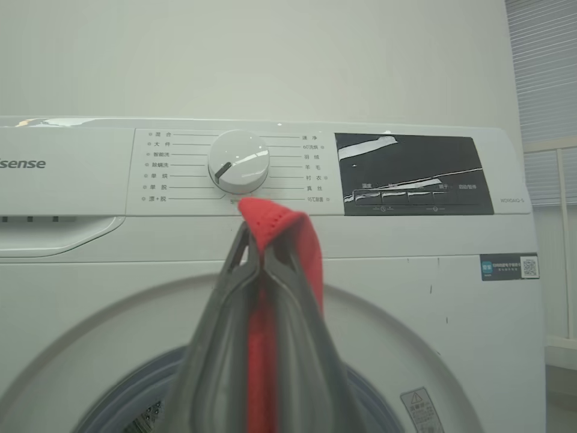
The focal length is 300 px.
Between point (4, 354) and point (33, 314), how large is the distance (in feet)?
0.13

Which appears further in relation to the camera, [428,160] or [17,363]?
[428,160]

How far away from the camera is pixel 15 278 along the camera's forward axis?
0.22 meters

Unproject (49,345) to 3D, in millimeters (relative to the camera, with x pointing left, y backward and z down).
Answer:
(193, -224, 105)

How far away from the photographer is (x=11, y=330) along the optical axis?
0.22 m

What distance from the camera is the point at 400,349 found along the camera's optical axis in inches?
11.25

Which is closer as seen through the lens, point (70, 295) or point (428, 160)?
point (70, 295)

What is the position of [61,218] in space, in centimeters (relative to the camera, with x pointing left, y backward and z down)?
(19.1, -23.3, 0.2)

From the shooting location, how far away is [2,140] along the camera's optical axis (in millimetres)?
235

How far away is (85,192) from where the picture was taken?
0.779 ft

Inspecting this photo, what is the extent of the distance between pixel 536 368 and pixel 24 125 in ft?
1.74

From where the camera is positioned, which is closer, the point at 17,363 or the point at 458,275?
the point at 17,363

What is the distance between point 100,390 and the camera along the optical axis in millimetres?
242

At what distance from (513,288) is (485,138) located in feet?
0.51

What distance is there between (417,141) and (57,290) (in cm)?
35.2

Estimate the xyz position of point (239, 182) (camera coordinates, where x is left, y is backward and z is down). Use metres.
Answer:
(0.041, -0.245, -0.029)

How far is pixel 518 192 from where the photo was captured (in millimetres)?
306

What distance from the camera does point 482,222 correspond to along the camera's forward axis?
11.59 inches

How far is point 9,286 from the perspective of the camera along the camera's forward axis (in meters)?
0.22

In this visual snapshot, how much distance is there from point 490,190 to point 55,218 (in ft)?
1.32

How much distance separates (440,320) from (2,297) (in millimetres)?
375
